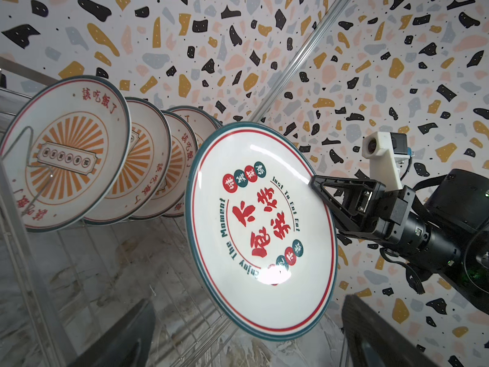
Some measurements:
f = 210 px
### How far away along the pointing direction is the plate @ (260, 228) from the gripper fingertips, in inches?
The plate @ (260, 228) is 4 in ahead.

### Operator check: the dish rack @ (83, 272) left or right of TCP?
The dish rack @ (83, 272)? left.

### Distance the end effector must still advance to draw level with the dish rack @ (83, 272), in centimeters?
Looks like 13 cm.

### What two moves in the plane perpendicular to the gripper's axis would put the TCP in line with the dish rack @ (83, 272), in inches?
Move the gripper 8 in to the left and 4 in down.

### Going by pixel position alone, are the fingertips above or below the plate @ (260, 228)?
In the shot, the fingertips are below the plate @ (260, 228).

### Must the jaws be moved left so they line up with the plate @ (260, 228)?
No.

